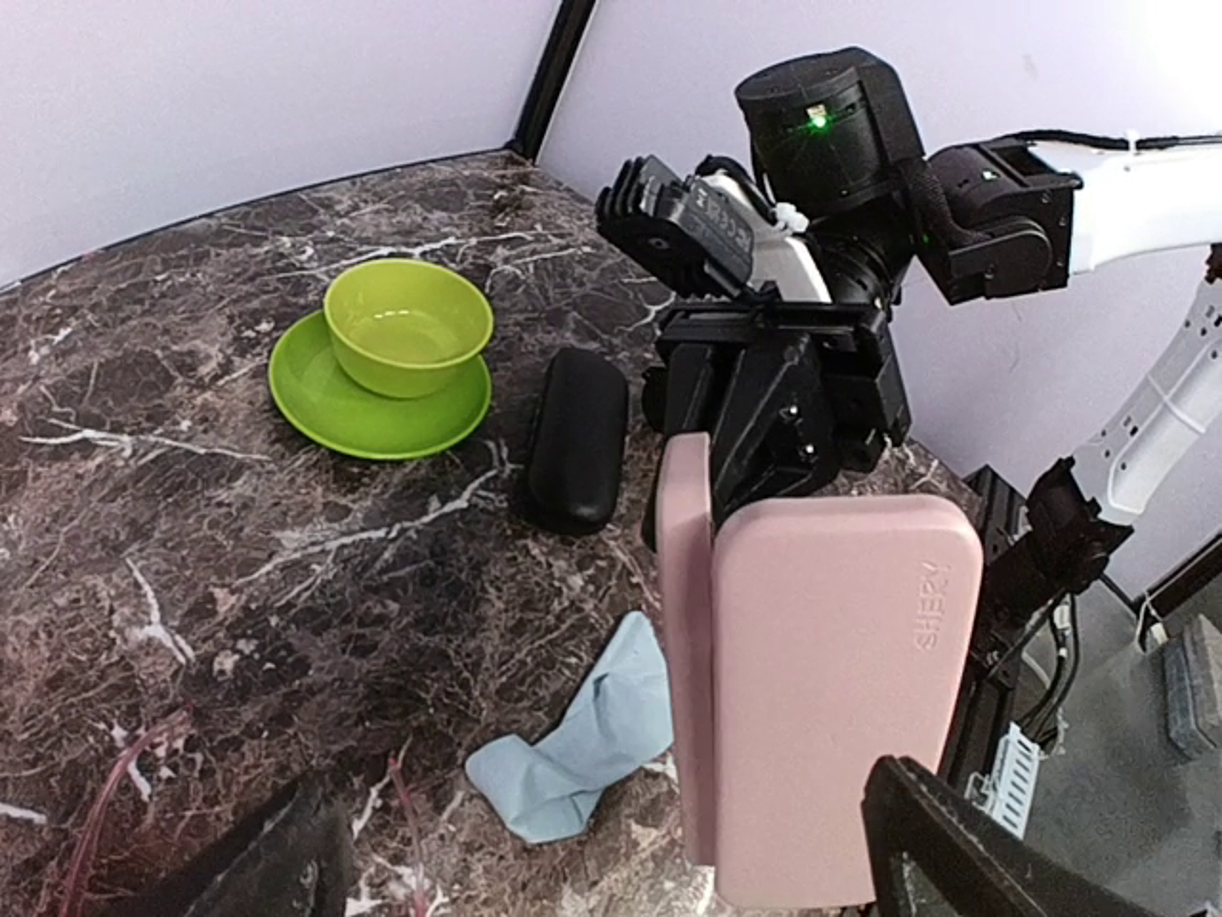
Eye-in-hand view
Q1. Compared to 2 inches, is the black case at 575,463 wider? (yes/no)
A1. yes

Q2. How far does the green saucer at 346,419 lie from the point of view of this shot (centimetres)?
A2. around 39.3 centimetres

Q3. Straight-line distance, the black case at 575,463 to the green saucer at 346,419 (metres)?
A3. around 0.148 metres

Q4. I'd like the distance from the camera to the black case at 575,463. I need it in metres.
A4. around 0.401 metres

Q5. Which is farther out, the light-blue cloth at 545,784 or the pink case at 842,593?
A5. the light-blue cloth

